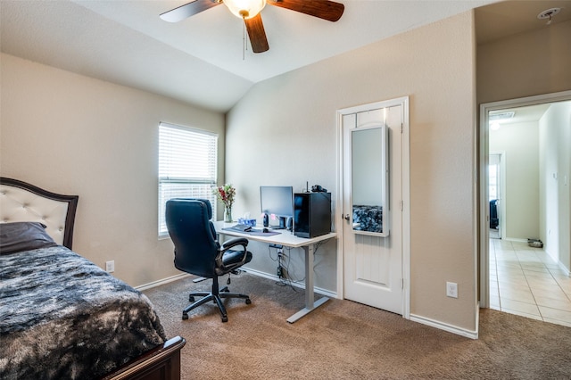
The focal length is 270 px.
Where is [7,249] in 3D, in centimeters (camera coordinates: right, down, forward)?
(-202, 43, 194)

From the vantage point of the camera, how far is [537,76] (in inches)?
97.7

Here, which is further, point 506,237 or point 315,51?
point 506,237

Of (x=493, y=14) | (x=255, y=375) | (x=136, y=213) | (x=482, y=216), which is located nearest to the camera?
(x=255, y=375)

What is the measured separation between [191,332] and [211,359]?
1.47 ft

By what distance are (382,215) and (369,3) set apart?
182cm

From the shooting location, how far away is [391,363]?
1871 millimetres

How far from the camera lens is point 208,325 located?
94.0 inches

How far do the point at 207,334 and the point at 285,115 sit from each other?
2553 mm

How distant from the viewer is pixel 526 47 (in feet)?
8.25

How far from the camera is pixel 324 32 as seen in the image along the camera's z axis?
2.55 metres

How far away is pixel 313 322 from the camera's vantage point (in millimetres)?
2436

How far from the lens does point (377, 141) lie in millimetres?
2598

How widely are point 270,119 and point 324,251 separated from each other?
185cm

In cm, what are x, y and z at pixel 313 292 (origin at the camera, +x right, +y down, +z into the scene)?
(30, 108, 283)

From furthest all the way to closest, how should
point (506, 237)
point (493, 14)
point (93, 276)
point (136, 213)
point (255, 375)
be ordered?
point (506, 237) → point (136, 213) → point (493, 14) → point (255, 375) → point (93, 276)

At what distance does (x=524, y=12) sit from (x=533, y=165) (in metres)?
4.71

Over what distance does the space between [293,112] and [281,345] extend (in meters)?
2.52

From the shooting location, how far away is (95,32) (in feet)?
7.85

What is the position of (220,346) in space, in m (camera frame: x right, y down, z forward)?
(-0.50, 1.22, 2.08)

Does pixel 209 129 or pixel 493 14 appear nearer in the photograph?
pixel 493 14

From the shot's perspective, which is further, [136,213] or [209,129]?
[209,129]

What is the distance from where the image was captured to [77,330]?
1.04 meters
